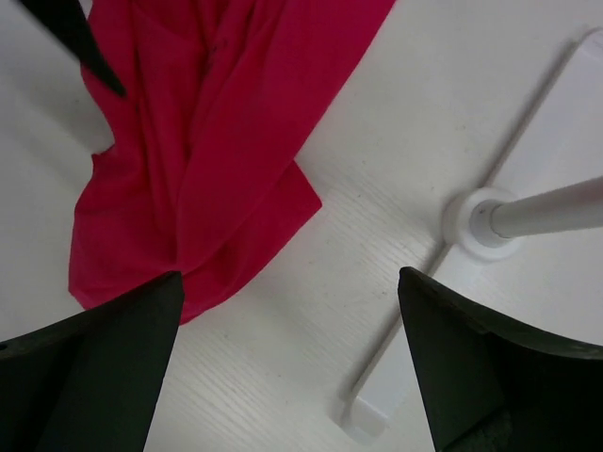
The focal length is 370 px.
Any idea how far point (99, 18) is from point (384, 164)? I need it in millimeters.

243

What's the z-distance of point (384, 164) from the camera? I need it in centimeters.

30.4

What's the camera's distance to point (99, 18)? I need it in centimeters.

27.2

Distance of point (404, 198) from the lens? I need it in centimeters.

30.3

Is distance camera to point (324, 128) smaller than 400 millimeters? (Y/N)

Y.

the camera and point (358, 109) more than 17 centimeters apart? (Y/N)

Y.

